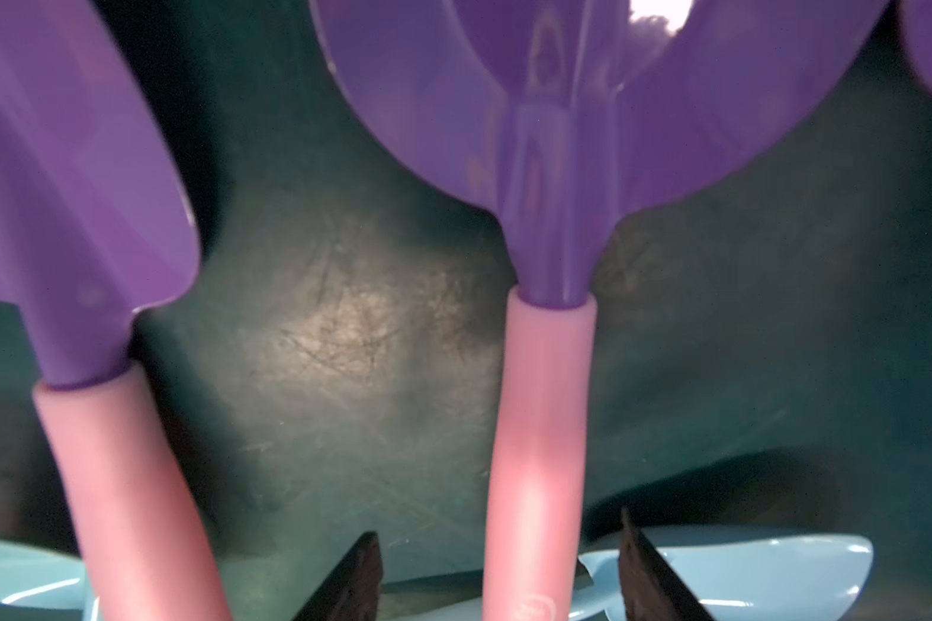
forward gap from fingertips along the gripper's pointing direction to the purple plastic shovel at x=60, y=230: 1 centimeter.
up-down alignment to the purple plastic shovel at x=60, y=230, tool frame: Up by 7 centimeters.
side shift to align with the purple plastic shovel at x=60, y=230: Left by 8 centimeters.
